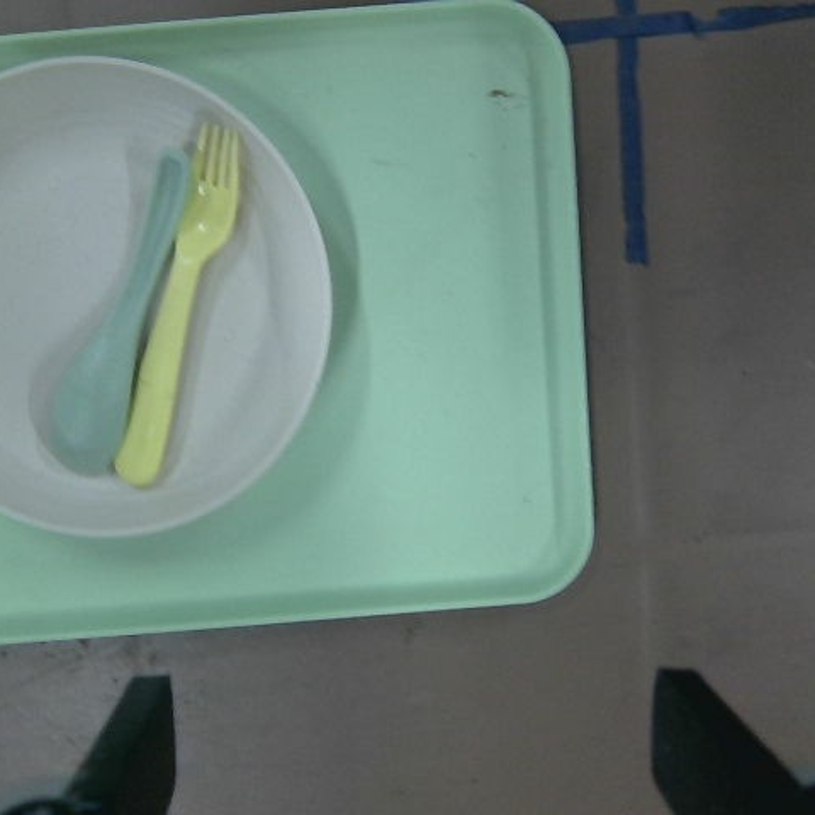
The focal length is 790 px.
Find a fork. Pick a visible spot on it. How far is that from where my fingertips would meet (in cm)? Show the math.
Where the fingertips would meet: pixel (407, 691), depth ≈ 16.0 cm
Fork: pixel (207, 219), depth ≈ 34.4 cm
Forward = object depth - fingertip depth = 34.4 - 16.0 = 18.4 cm
Right of the fingertips ≈ -7.4 cm
Down from the fingertips ≈ -13.9 cm
Straight-line distance = √(forward² + right² + down²) = √(18.4² + (-7.4)² + (-13.9)²) = 24.2 cm
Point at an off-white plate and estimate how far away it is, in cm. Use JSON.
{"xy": [4, 230], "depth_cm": 35.2}
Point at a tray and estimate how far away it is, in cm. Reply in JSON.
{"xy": [432, 488], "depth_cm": 37.0}
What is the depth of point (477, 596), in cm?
37.2
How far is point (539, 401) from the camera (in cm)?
36.6
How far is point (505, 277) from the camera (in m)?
0.36
